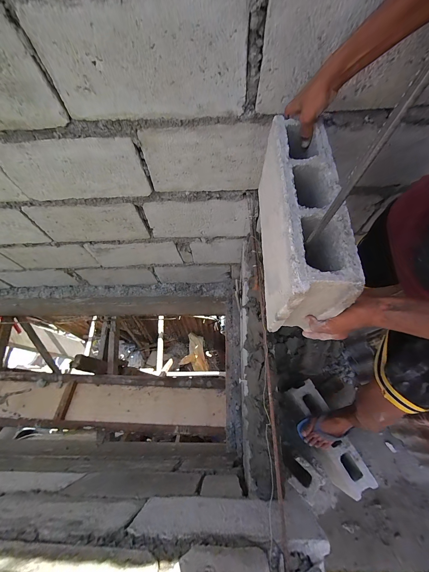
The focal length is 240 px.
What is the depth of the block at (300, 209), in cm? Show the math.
Edges: (282, 116), (298, 326)
True span ≈ 40.1 cm
Span in pixels = √((298 - 282)² + (326 - 116)²) = 211 px
Depth = focal length · true span / span in pixels = 240 · 40.1 / 211 = 45.6 cm
